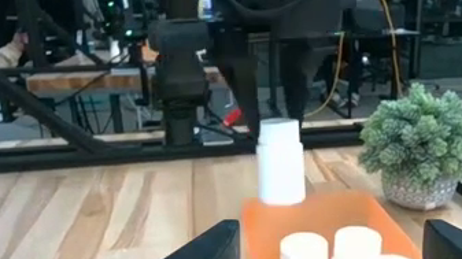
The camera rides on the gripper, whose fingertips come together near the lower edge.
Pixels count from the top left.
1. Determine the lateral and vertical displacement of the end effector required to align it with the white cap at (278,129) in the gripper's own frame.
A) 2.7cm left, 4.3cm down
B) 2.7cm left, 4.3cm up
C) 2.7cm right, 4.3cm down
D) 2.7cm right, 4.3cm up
A) 2.7cm left, 4.3cm down
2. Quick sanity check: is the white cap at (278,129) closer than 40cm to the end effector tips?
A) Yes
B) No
A) Yes
